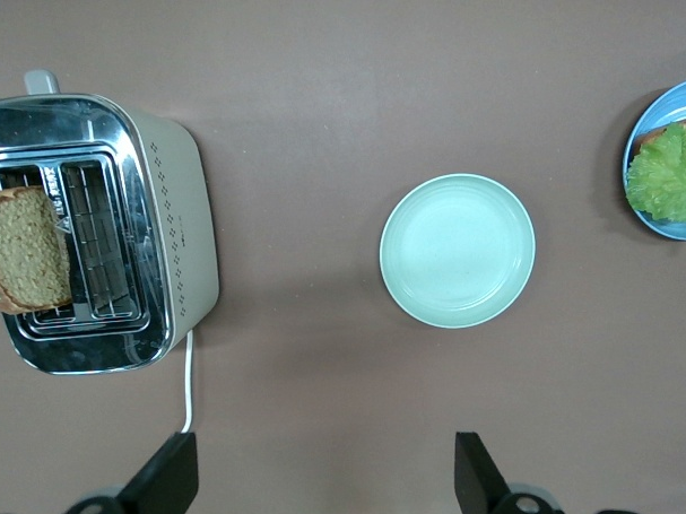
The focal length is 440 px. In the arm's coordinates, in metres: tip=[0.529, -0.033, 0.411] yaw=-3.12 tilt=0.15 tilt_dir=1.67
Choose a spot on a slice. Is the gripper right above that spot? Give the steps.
Slice: at (28, 253)
Going straight down, the gripper lands at: (342, 246)
Gap right in the image ≈ -0.264 m
Gap up in the image ≈ 0.034 m
Image right, in the arm's axes = (cos(yaw), sin(yaw)) = (cos(-3.12), sin(-3.12)) = (-1.000, -0.022)
Image up, in the arm's axes = (-sin(yaw), cos(yaw)) = (0.022, -1.000)
Move = gap right * image right + gap up * image up = -0.264 * (-1.000, -0.022) + 0.034 * (0.022, -1.000) = (0.265, -0.028) m
Target = tip + move = (0.529, -0.033) + (0.265, -0.028) = (0.794, -0.061) m
Distance to move = sqrt(0.265^2 + (-0.028)^2) = 0.266 m
Lined up (within 0.02 m)? 0.266 >= 0.02, so no
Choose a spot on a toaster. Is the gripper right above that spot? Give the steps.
Toaster: at (119, 170)
Going straight down, the gripper lands at: (342, 246)
Gap right in the image ≈ -0.185 m
Gap up in the image ≈ 0.101 m
Image right, in the arm's axes = (cos(yaw), sin(yaw)) = (cos(-3.12), sin(-3.12)) = (-1.000, -0.022)
Image up, in the arm's axes = (-sin(yaw), cos(yaw)) = (0.022, -1.000)
Move = gap right * image right + gap up * image up = -0.185 * (-1.000, -0.022) + 0.101 * (0.022, -1.000) = (0.187, -0.097) m
Target = tip + move = (0.529, -0.033) + (0.187, -0.097) = (0.716, -0.130) m
Distance to move = sqrt(0.187^2 + (-0.097)^2) = 0.211 m
Lined up (within 0.02 m)? 0.211 >= 0.02, so no
